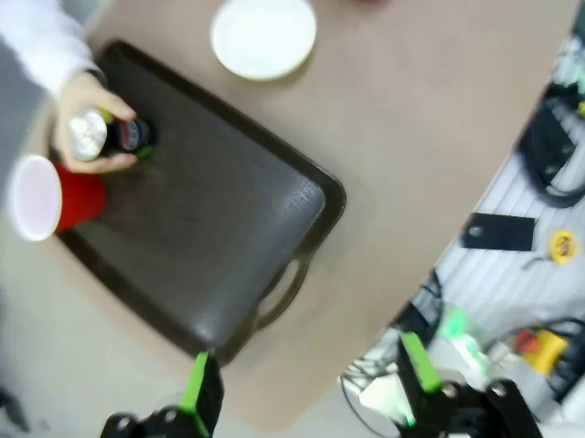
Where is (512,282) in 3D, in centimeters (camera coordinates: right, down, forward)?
(39.6, 10.5, 49.9)

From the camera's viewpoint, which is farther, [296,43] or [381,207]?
[381,207]

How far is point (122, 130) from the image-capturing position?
30.4cm

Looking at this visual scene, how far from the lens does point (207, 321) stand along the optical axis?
403 mm

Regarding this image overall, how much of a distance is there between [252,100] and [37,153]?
0.364 meters

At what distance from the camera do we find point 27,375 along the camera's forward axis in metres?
0.488

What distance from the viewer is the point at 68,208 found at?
12.34 inches

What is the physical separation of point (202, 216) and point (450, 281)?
0.407 meters

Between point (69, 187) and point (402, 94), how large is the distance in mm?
398

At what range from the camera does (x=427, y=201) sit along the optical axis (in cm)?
36.5

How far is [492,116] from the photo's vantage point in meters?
0.344

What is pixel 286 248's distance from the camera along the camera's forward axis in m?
0.385

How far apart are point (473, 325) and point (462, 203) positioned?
279mm

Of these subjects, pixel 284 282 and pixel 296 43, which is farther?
pixel 284 282

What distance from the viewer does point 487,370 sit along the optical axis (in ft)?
1.455

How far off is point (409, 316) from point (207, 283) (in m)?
0.318

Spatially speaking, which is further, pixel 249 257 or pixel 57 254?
pixel 57 254

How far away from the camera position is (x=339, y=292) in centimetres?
38.7

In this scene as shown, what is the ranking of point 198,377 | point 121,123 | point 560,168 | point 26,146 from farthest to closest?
point 560,168
point 26,146
point 121,123
point 198,377

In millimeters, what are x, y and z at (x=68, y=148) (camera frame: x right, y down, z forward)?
(-229, -78, 279)

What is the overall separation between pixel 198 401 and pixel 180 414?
1.0 centimetres

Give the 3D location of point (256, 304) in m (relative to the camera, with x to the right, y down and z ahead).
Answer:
(-0.044, 0.098, 0.395)

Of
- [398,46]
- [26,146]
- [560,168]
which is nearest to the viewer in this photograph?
[398,46]
